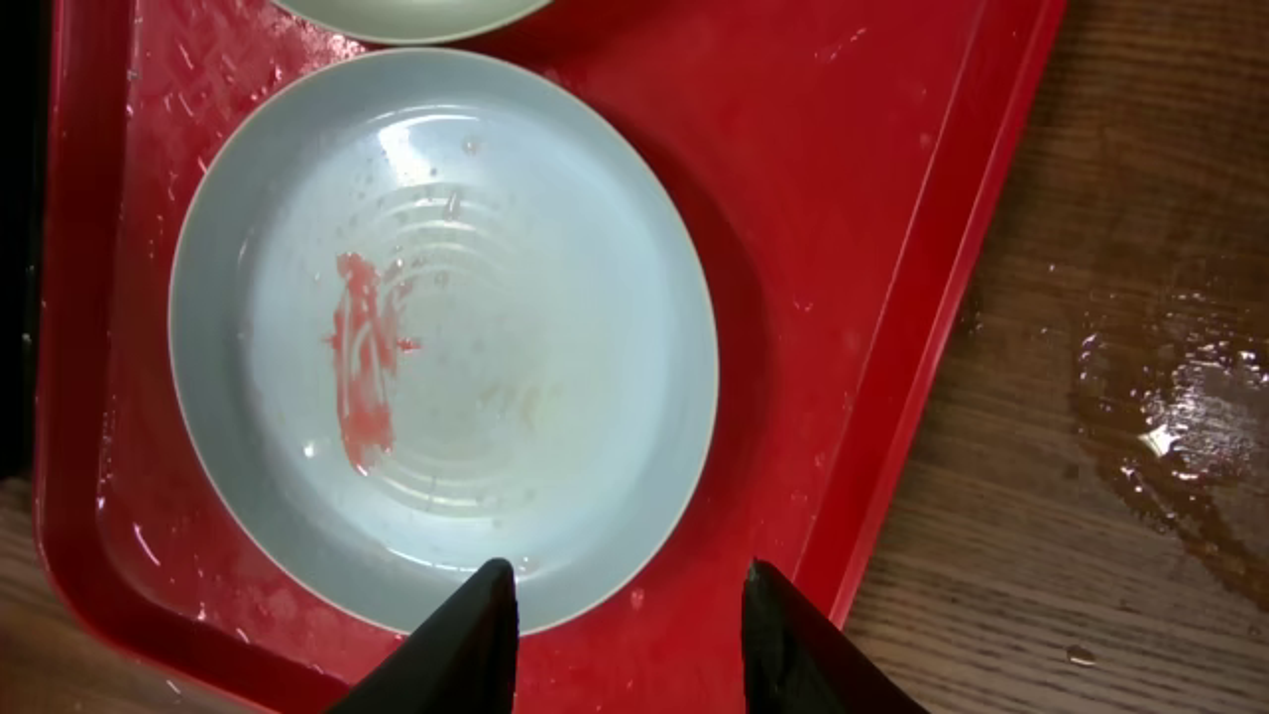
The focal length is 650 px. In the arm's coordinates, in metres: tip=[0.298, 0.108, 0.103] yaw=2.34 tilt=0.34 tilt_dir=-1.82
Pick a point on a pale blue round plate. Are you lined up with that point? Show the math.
Pale blue round plate: pixel (447, 328)
Spot straight below the gripper: (690, 425)
Offset right in the image ≈ -0.083 m
Offset up in the image ≈ 0.026 m
Image right, in the arm's axes = (cos(yaw), sin(yaw)) = (cos(2.34), sin(2.34)) = (-0.696, 0.718)
Image up, in the arm's axes = (-sin(yaw), cos(yaw)) = (-0.718, -0.696)
Move = offset right * image right + offset up * image up = -0.083 * (-0.696, 0.718) + 0.026 * (-0.718, -0.696) = (0.039, -0.078) m
New position = tip + move = (0.298, 0.108) + (0.039, -0.078) = (0.337, 0.030) m
Length of the move = sqrt(0.039^2 + (-0.078)^2) = 0.087 m
Lined up (within 0.02 m)? 0.087 >= 0.02, so no
